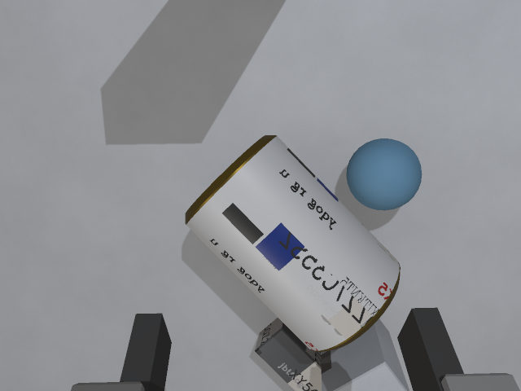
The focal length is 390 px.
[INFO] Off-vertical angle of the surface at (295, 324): 49°
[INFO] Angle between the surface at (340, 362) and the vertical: 0°
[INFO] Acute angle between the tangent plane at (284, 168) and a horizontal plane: 56°
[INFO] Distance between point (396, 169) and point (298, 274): 3.1 inches
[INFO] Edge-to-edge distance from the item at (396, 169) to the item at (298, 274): 0.3 inches
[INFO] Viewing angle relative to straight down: 13°
